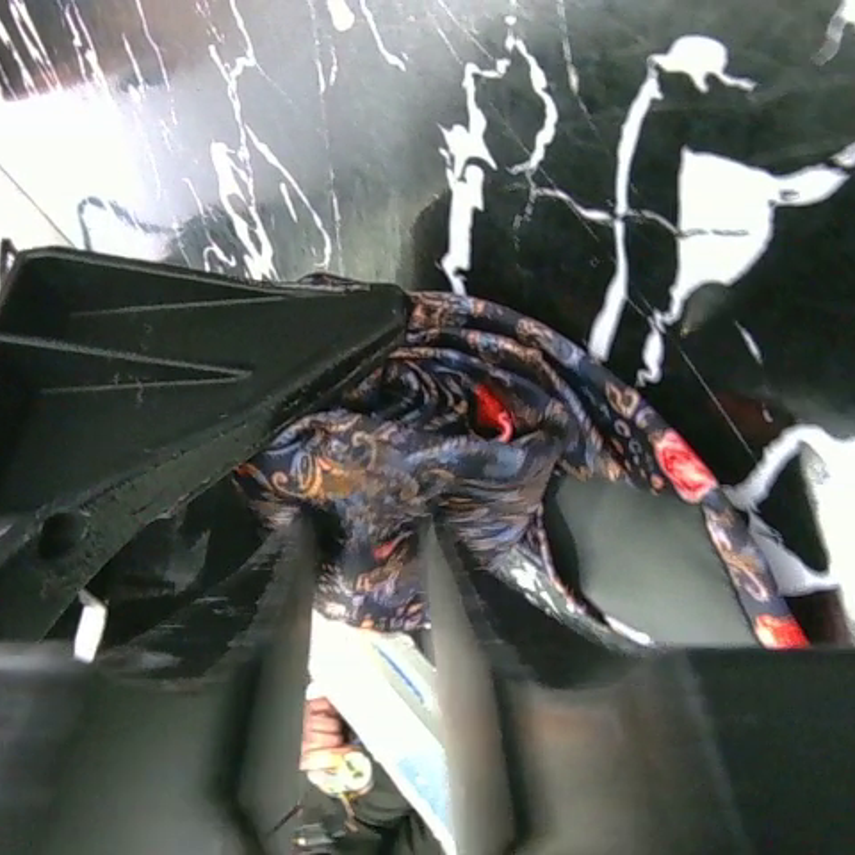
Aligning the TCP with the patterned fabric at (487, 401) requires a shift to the right.
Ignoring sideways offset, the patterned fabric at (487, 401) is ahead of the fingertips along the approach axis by 0.5 inches.
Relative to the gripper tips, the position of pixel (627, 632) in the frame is lower.
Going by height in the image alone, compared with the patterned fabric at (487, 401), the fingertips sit lower.
